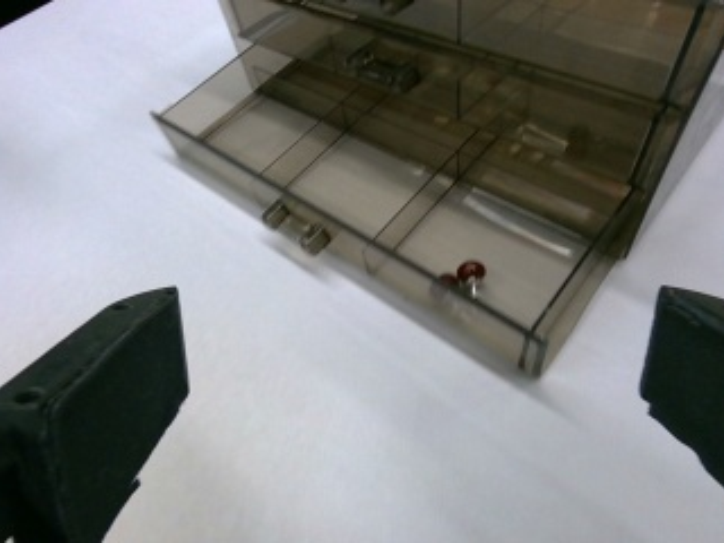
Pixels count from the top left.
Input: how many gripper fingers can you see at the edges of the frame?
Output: There are two gripper fingers in view.
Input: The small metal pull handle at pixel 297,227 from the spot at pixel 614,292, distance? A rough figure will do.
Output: About 13 cm
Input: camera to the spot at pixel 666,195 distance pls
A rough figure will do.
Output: About 20 cm
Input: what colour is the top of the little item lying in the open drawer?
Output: dark red
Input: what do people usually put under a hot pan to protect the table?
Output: a trivet
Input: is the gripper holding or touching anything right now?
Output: no, nothing
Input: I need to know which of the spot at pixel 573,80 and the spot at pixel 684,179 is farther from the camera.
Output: The spot at pixel 684,179
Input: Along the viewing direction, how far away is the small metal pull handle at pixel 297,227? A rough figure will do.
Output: About 21 cm
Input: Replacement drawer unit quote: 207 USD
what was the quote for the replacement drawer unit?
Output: The quote was 207 USD.
